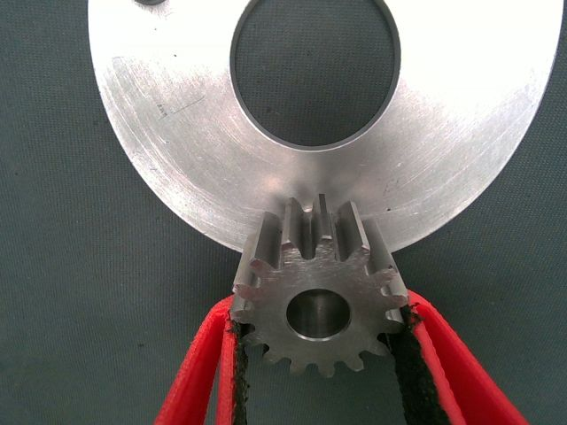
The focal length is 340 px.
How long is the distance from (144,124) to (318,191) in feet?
0.190

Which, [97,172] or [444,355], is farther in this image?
[97,172]

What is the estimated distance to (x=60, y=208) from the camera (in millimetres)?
124

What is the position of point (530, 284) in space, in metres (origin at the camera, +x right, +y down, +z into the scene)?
(0.094, 0.025, 0.129)

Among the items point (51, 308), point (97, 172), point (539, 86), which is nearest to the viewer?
point (539, 86)

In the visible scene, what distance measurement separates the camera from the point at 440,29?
93 mm

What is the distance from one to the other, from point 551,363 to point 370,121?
130 millimetres

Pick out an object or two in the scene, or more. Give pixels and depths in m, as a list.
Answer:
- round carrier plate (177,177): 0.110 m

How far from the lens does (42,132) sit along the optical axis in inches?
4.50

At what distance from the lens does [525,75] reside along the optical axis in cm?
9.6

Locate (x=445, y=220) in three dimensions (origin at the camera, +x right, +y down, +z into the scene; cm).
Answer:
(5.3, 0.0, 11.3)

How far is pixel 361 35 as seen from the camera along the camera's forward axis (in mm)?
99

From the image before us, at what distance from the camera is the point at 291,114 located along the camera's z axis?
0.354ft

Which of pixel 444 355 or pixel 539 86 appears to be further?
pixel 539 86

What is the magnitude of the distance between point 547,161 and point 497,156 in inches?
0.82

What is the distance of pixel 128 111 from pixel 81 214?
0.154ft

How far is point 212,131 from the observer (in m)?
0.105

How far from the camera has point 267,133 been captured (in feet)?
0.354
